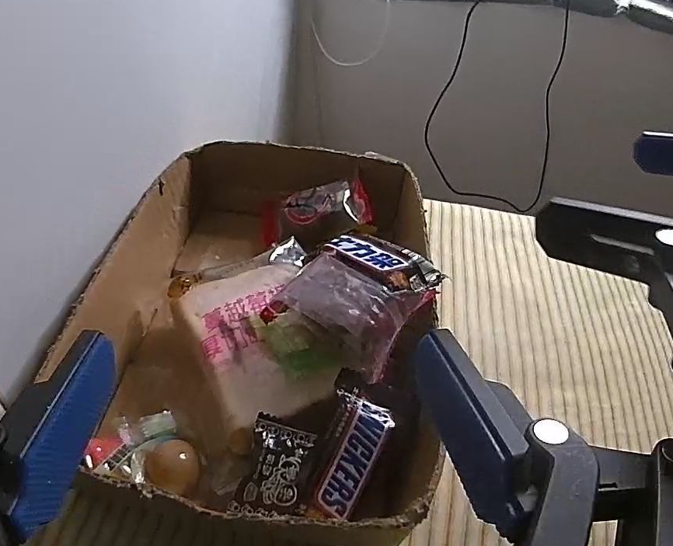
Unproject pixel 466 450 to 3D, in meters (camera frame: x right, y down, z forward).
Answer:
(0.027, 0.036, 0.089)

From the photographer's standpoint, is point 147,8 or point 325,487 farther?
point 147,8

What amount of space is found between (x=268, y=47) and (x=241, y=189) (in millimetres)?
234

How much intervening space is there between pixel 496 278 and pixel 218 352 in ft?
0.70

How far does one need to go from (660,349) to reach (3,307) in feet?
1.36

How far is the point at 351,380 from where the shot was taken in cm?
21.7

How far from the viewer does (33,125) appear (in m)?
0.17

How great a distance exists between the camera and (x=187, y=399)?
233 mm

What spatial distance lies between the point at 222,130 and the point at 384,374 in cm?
28.3

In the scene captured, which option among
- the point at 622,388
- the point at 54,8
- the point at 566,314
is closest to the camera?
the point at 54,8

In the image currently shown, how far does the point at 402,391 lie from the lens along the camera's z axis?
21.8 centimetres

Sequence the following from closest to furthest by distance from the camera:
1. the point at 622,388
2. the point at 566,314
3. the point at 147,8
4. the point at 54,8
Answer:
the point at 54,8, the point at 147,8, the point at 622,388, the point at 566,314

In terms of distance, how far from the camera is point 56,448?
0.08 meters

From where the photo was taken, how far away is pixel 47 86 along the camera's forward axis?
0.552 feet

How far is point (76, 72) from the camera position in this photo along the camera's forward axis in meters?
0.19

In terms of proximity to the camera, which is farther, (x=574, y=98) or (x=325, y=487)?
(x=574, y=98)

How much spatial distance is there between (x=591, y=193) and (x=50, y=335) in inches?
30.57

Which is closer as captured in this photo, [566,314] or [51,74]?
[51,74]

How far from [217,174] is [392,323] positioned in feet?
0.67

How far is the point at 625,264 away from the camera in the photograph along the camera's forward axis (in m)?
0.11

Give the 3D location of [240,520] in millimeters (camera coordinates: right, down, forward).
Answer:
(-31, 90, 153)

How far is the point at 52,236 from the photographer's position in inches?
7.77

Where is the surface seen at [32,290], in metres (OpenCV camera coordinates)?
(-0.139, 0.012, 0.189)
